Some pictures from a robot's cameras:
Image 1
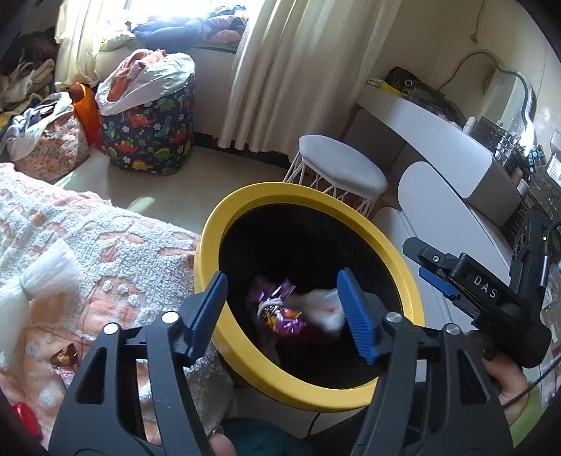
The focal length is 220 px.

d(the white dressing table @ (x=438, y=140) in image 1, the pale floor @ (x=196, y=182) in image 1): 41.7 inches
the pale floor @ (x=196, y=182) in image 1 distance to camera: 41.2 inches
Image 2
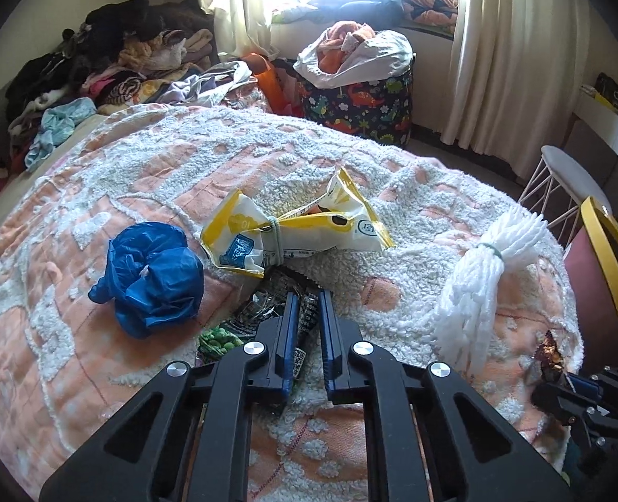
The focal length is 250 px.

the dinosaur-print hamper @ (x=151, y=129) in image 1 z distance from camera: 30.1 inches
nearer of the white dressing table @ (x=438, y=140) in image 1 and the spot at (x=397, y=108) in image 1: The white dressing table @ (x=438, y=140) in image 1
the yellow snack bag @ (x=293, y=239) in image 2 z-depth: 5.2 inches
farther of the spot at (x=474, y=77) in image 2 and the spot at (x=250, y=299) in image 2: The spot at (x=474, y=77) in image 2
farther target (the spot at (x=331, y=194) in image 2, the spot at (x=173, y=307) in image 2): The spot at (x=331, y=194) in image 2
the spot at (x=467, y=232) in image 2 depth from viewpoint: 6.7 inches
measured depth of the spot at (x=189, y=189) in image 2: 7.3 inches
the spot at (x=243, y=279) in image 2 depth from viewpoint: 5.7 inches
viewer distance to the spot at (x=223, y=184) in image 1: 43.3 inches
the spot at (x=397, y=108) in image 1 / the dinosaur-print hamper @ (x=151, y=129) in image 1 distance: 41.0 inches
